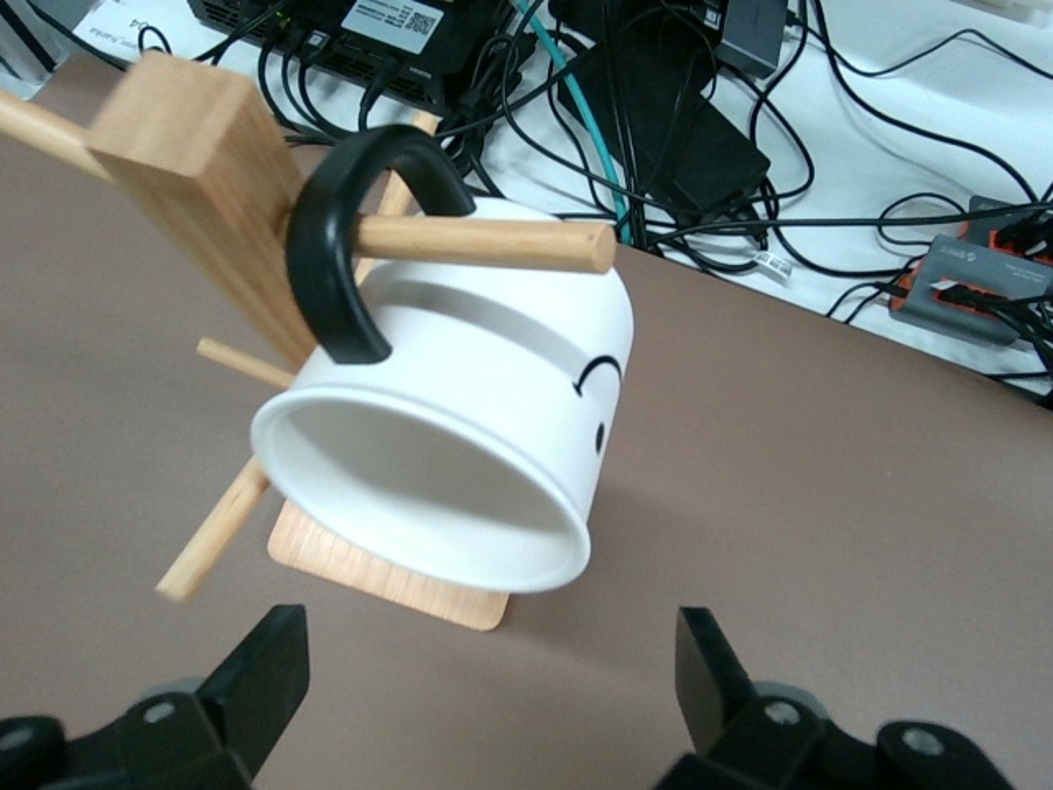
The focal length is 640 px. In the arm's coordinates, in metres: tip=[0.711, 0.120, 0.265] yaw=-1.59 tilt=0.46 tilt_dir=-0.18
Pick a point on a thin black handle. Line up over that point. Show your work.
Thin black handle: at (344, 247)
Going straight down, the gripper lands at: (488, 643)
Gap right in the image ≈ -0.032 m
Gap up in the image ≈ 0.078 m
Image right, in the arm's axes = (cos(yaw), sin(yaw)) = (cos(-1.59), sin(-1.59)) = (-0.019, -1.000)
Image up, in the arm's axes = (-sin(yaw), cos(yaw)) = (1.000, -0.019)
Move = gap right * image right + gap up * image up = -0.032 * (-0.019, -1.000) + 0.078 * (1.000, -0.019) = (0.079, 0.031) m
Goal = tip + move = (0.711, 0.120) + (0.079, 0.031) = (0.790, 0.151) m
Length of the move = sqrt(0.079^2 + 0.031^2) = 0.085 m
Lined up before the move (within 0.02 m)? 0.085 >= 0.02, so no
